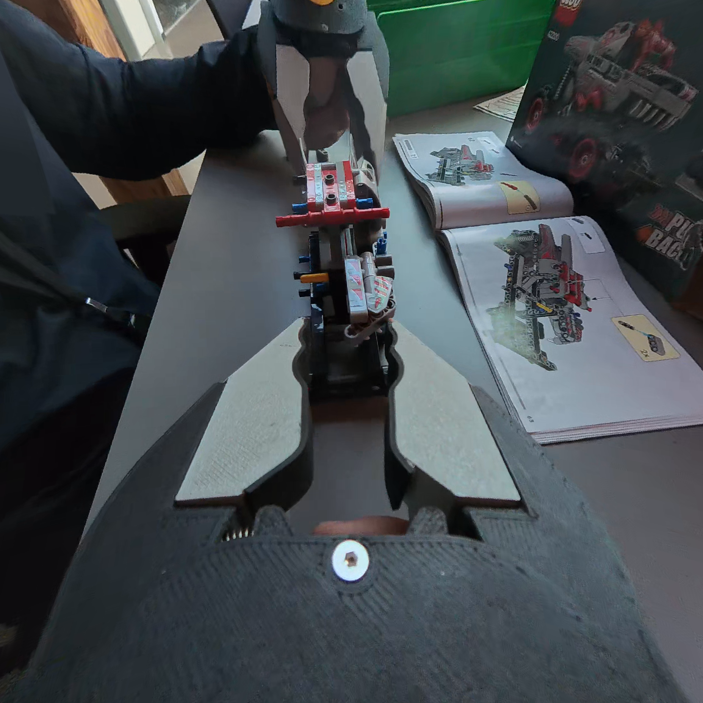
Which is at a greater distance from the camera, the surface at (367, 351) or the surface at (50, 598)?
The surface at (50, 598)
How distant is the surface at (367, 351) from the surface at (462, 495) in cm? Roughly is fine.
12 cm
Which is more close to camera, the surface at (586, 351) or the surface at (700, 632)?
The surface at (700, 632)
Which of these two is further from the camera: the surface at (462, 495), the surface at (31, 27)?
The surface at (31, 27)
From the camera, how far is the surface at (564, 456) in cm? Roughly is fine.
17 cm
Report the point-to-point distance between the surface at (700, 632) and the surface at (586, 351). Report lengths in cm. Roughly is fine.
14 cm
